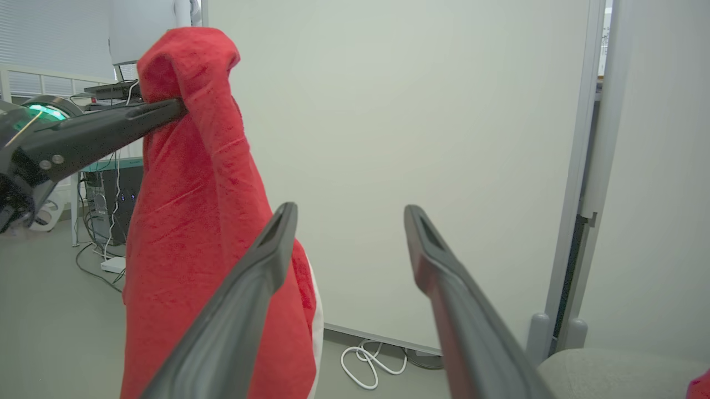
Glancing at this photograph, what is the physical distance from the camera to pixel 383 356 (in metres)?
0.83

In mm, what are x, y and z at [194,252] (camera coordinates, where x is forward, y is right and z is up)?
(146, -85, -29)

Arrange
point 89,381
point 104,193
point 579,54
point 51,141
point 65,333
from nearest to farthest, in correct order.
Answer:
1. point 51,141
2. point 579,54
3. point 89,381
4. point 65,333
5. point 104,193

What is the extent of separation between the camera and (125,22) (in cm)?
111.1

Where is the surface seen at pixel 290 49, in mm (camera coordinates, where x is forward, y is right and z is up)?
(716, -162, 399)

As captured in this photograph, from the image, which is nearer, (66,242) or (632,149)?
(632,149)

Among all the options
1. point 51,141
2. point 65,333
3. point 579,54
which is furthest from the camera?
point 65,333

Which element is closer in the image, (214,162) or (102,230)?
(214,162)

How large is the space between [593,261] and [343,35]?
0.79 meters

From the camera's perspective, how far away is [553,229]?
23.71 inches

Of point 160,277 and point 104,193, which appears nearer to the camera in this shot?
point 160,277

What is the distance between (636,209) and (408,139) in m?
0.50

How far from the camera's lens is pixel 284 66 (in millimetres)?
731

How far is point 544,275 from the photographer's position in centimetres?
62.8

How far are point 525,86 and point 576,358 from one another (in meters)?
0.51

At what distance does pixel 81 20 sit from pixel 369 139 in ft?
9.71

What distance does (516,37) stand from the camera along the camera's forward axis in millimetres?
549

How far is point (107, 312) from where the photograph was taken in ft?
3.25

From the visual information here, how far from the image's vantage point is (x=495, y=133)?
0.60 m

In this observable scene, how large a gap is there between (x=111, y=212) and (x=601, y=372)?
2138 millimetres

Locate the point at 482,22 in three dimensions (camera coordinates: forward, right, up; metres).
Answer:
(0.563, 0.279, 0.378)

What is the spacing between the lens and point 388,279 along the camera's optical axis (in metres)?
0.76

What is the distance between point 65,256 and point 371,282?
5.857ft
